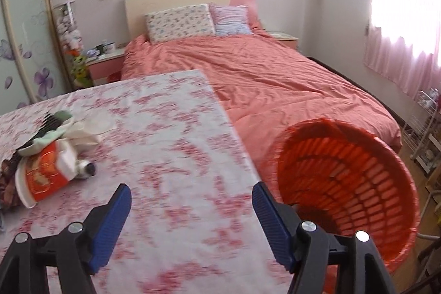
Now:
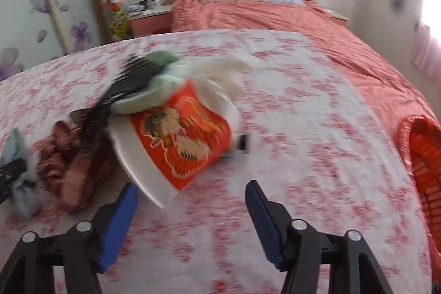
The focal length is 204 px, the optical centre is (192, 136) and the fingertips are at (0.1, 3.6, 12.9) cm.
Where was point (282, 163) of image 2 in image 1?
[118, 179]
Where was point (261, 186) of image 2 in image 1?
[98, 194]
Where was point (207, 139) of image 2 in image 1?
[48, 174]
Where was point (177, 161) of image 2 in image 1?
[36, 186]
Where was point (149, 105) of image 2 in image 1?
[32, 153]
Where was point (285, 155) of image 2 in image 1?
[122, 174]
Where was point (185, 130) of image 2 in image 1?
[40, 169]
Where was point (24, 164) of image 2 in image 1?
out of view
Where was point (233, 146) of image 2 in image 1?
[83, 169]
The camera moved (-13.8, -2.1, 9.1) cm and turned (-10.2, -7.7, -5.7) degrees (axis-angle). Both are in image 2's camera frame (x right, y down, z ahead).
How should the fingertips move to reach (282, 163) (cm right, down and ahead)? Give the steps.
In image 1: (118, 179)
Lens distortion: too large to triangulate
Depth by eye ~ 16.0 cm
Right of the camera ~ 7.7 cm
Down from the camera ~ 2.3 cm
From the fingertips = (right, down, depth) - fingertips = (7.7, 2.3, 16.0) - (0.1, 3.6, 12.9) = (7.6, -1.3, 3.1) cm
Would the fingertips close on that exact spot? no
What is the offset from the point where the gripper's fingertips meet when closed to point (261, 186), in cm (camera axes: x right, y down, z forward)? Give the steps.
In image 1: (98, 194)
Lens distortion: too large to triangulate
Depth by eye ~ 14.9 cm
Right of the camera ~ 5.4 cm
Down from the camera ~ 3.8 cm
From the fingertips = (right, down, depth) - fingertips = (5.4, 3.8, 14.9) - (0.1, 3.6, 12.9) = (5.3, 0.2, 2.0) cm
Would the fingertips close on that exact spot? no
